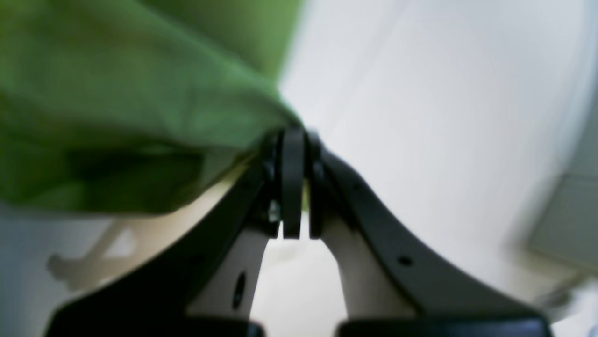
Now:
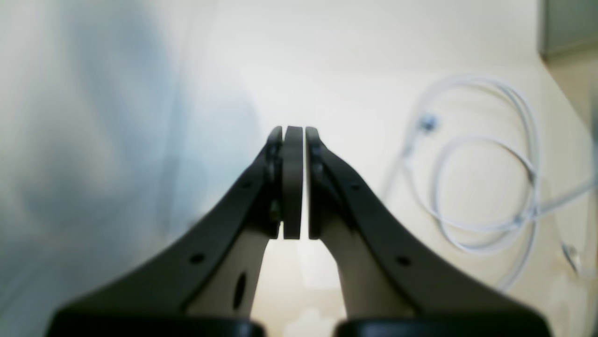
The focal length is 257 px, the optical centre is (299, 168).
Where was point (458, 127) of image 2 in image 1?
hidden
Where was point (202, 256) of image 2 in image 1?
on the gripper
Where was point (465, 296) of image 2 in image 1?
on the gripper
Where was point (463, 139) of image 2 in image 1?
hidden
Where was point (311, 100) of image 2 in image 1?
hidden
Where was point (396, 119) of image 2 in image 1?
hidden
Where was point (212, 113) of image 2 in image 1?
hidden
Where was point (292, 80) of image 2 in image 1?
hidden
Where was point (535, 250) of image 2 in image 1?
out of view
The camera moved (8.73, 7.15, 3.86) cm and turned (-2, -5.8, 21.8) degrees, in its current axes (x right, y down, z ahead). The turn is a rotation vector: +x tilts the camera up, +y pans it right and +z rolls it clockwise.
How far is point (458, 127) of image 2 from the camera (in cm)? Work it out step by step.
Match in image 1: hidden, so can't triangulate
Estimated depth ~ 22.5 cm
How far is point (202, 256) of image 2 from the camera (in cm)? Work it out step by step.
Match in image 1: it moves with the camera, so can't triangulate
Estimated depth ~ 5.7 cm
